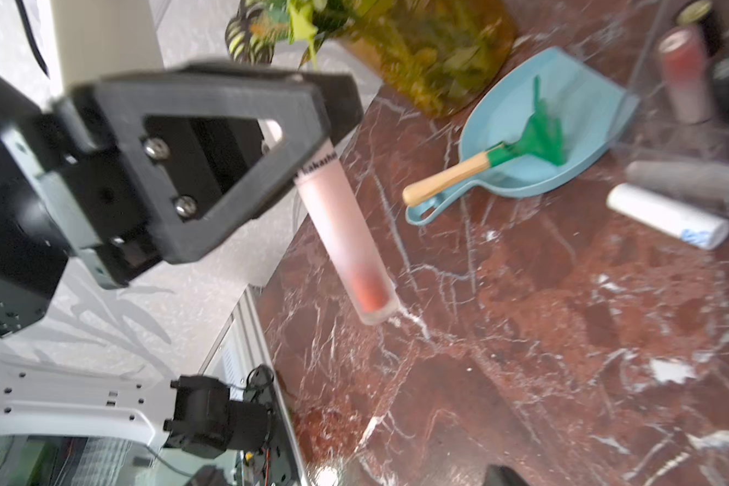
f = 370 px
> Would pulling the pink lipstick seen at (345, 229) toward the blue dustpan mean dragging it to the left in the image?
no
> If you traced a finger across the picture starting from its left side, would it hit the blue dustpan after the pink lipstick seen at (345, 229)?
yes
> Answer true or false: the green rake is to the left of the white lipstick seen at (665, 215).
true
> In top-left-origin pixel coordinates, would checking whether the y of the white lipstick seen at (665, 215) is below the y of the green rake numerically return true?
no
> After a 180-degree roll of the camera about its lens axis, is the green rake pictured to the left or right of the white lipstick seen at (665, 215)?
right
